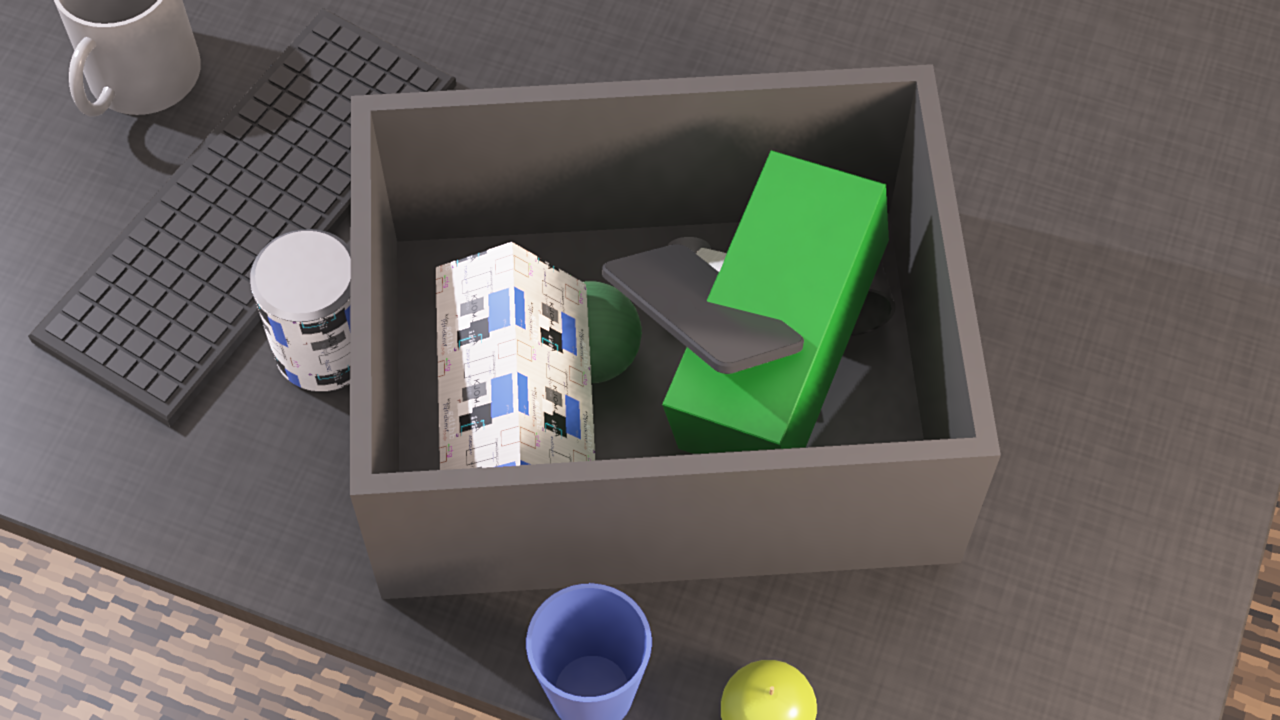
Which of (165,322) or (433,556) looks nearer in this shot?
(433,556)

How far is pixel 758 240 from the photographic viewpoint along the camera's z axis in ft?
4.286

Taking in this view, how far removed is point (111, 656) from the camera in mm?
2254

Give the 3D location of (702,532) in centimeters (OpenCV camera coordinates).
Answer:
(4.1, 11.3, 128.4)

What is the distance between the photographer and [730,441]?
1287mm

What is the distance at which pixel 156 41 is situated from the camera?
147.9cm

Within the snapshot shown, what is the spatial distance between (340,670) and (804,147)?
3.548 ft

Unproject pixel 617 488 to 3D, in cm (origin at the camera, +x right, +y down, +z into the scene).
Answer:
(-1.4, 7.9, 121.5)

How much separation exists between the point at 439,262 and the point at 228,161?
0.185 meters

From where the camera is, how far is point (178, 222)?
4.833 ft

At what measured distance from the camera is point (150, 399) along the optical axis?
1405 mm

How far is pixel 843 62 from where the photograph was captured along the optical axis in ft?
5.140

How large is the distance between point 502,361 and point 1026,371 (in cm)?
40.3

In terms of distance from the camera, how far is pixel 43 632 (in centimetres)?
226.8

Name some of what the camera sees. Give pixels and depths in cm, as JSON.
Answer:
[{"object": "cup", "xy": [589, 651], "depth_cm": 131.8}, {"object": "box", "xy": [512, 362], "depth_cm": 127.0}]

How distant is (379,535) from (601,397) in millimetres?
232

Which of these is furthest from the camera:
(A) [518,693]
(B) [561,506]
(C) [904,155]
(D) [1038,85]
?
(D) [1038,85]

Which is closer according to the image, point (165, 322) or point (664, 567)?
point (664, 567)
